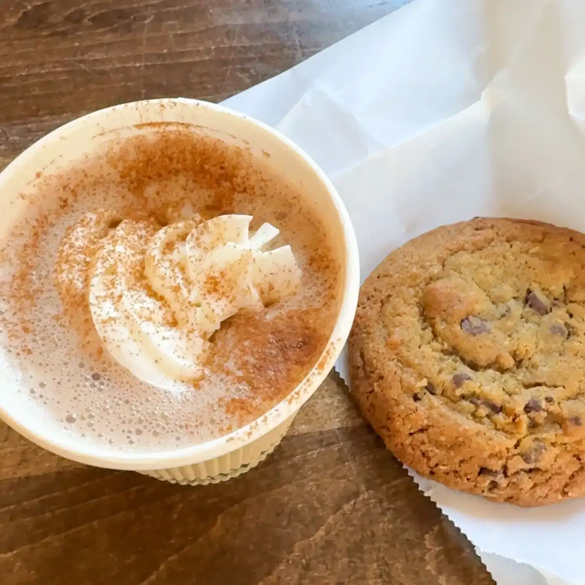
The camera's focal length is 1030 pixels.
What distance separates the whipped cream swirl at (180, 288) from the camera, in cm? Close to 24.3 cm.
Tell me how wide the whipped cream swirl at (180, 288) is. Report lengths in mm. I'd say 50 mm.
